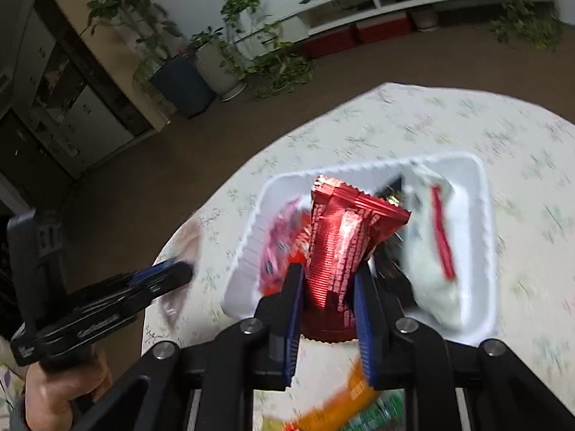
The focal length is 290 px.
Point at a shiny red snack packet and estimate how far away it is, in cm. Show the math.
Pixel: (351, 222)
Edges: (303, 332), (364, 193)
Size in the image = √((364 − 303)² + (332 − 193)²) = 152 px
Real size ≈ 6.5 cm
Depth = focal length × real size / size in the image = 290 × 6.5 / 152 = 12.4 cm
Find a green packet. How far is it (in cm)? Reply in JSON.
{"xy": [386, 409], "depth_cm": 18.1}
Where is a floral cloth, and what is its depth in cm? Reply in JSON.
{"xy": [566, 256], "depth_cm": 19.7}
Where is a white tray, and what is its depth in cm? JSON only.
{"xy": [468, 211], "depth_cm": 27.3}
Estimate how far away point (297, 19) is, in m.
1.57
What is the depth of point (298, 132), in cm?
49.6
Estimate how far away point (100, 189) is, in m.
2.56
